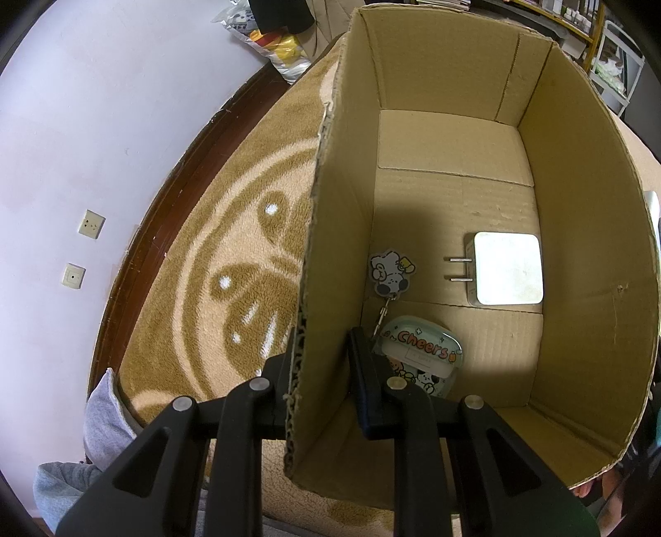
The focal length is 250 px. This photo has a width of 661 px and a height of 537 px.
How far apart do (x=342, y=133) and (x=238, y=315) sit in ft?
0.546

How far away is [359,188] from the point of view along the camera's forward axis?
0.125 m

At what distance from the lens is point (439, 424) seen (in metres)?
0.063

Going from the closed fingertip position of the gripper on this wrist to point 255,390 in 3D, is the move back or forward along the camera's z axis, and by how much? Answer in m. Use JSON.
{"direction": "back", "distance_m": 0.057}

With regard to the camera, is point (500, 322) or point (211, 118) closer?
point (500, 322)

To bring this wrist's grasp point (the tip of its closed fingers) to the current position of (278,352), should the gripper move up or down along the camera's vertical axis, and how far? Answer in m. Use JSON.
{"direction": "down", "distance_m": 0.028}

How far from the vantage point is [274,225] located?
0.213 m

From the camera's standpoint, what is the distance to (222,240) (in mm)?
225

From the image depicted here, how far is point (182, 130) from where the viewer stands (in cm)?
74.2

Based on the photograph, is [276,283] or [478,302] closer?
[478,302]

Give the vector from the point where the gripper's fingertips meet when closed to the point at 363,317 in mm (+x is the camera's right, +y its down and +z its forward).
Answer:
(23, -4, 32)

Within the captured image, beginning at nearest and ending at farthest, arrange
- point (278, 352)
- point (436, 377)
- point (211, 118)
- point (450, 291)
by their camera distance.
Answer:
point (436, 377) < point (450, 291) < point (278, 352) < point (211, 118)

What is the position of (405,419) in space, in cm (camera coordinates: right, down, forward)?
(2.2, 4.3, 6.1)

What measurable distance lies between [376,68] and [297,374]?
0.204 m

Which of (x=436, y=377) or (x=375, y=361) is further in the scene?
(x=436, y=377)

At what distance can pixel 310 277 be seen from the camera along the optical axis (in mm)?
71

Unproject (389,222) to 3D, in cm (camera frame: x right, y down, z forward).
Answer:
(4.3, -3.3, 17.3)

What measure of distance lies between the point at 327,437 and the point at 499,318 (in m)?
0.129

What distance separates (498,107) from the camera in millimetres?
146

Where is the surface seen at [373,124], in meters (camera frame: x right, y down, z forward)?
(0.033, -0.105, 0.161)

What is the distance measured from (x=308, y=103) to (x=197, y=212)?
0.178m

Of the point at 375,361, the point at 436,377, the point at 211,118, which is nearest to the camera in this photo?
the point at 375,361

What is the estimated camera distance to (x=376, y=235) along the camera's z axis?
0.173 m

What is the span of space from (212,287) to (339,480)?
19.2cm

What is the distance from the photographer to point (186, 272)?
0.230 meters

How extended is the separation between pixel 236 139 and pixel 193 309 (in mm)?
912

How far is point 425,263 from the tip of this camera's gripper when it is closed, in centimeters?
8.2
